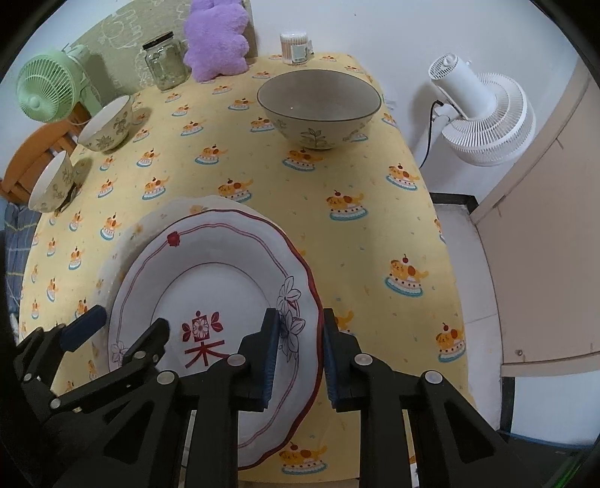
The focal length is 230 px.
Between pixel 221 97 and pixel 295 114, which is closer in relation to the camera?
pixel 295 114

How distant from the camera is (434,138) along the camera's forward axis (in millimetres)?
464

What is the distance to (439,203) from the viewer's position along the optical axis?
3.467ft

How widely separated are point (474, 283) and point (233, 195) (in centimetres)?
117.2

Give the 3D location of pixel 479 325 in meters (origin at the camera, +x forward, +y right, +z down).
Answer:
(0.824, 0.874, 0.327)

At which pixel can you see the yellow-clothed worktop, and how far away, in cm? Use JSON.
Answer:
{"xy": [356, 240], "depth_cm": 20.6}

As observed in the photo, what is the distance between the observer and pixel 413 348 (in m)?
0.169

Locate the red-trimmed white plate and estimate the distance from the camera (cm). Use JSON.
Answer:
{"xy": [210, 285], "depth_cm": 13.5}

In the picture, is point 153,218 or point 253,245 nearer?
point 253,245

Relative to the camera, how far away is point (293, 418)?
0.093m

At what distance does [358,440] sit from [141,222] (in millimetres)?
268

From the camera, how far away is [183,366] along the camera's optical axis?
0.122 m

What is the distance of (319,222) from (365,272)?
62 millimetres

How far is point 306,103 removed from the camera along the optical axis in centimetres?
23.8

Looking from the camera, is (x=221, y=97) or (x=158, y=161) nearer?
(x=158, y=161)

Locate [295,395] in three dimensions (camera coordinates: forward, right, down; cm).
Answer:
(9.8, -0.1, 6.7)

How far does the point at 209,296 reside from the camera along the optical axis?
13.4 cm

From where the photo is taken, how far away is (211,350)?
0.127 metres

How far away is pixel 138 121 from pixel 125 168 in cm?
15.1
